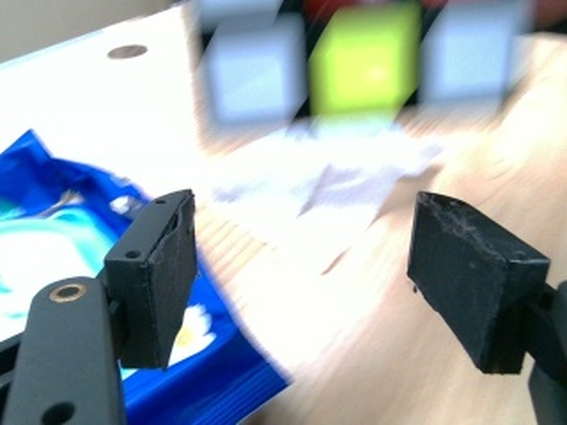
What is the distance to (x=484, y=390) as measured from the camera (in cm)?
14.9

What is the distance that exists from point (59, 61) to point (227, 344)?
1.404ft

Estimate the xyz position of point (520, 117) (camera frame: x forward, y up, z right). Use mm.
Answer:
(292, 70, 175)

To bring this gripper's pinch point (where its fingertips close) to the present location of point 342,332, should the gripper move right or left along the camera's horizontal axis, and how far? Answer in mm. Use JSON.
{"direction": "right", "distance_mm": 21}

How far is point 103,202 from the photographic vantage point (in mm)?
201

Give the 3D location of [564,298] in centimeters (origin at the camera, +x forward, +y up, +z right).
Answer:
(6.6, -1.4, 4.7)

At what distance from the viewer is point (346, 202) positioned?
229 mm

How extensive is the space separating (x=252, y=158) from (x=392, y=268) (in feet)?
0.404

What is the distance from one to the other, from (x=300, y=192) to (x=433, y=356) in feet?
0.385

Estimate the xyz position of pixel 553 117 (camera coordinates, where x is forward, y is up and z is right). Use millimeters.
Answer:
(291, 70, 198)

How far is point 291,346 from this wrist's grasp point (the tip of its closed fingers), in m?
0.070

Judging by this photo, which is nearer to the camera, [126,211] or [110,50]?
[126,211]

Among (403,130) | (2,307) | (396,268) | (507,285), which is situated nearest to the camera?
(507,285)

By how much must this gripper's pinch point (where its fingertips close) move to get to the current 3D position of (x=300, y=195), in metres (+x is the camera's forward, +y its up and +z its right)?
(0.121, 0.018, 0.006)

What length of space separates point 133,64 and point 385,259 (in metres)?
0.342

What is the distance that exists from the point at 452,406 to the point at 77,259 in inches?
6.58

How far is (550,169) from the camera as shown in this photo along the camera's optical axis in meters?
0.246

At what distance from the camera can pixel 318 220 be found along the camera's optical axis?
219mm

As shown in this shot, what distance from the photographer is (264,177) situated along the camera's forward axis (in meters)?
0.248

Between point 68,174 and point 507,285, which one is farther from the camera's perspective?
point 68,174

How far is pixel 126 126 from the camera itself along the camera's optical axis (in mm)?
304

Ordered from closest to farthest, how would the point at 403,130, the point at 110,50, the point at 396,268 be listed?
1. the point at 396,268
2. the point at 403,130
3. the point at 110,50

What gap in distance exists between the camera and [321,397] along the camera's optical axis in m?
0.148

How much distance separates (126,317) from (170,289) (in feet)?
0.038

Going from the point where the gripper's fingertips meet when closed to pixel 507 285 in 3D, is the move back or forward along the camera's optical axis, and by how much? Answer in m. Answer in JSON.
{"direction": "back", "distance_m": 0.043}

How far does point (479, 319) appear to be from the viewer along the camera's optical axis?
77 mm

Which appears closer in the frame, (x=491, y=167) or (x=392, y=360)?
(x=392, y=360)
